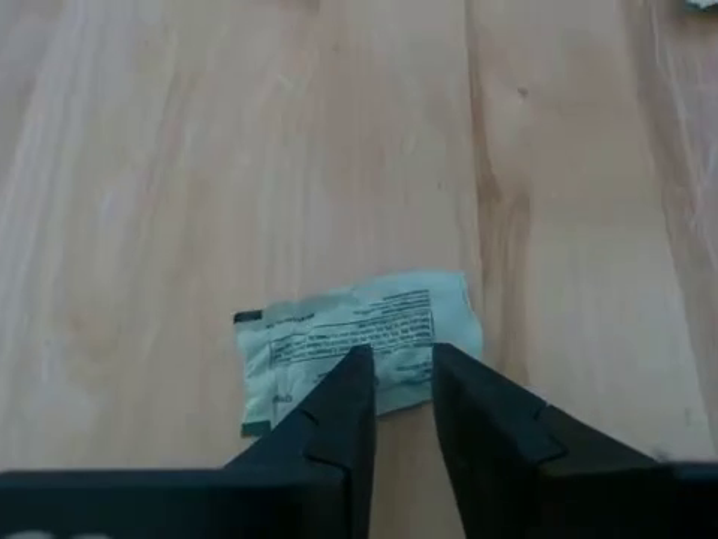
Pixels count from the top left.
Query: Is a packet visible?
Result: yes
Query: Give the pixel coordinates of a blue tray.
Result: There isn't a blue tray in this view.
